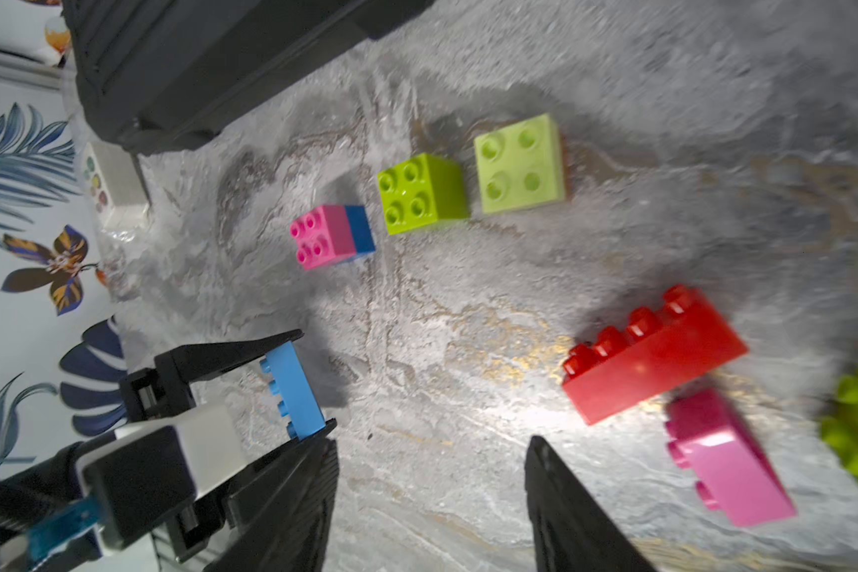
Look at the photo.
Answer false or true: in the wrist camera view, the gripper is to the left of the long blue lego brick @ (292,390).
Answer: false
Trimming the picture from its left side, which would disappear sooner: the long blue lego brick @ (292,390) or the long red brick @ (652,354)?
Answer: the long blue lego brick
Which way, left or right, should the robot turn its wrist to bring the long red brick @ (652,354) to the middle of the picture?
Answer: right
